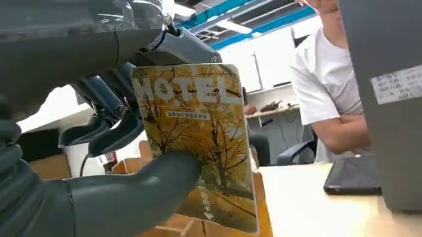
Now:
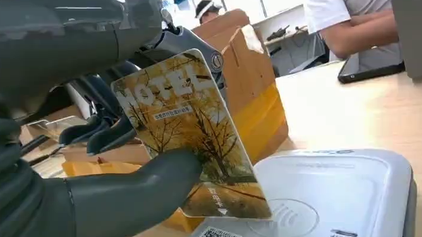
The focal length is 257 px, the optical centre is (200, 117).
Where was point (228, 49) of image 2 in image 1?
hidden
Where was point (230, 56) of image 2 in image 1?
hidden
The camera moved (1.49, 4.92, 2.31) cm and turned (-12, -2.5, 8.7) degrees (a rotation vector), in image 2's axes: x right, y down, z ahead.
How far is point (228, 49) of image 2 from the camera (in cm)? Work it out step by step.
Match in image 1: hidden, so can't triangulate
Estimated depth ≈ 20.8 cm
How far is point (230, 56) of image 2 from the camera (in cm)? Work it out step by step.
Match in image 1: hidden, so can't triangulate
Estimated depth ≈ 20.9 cm
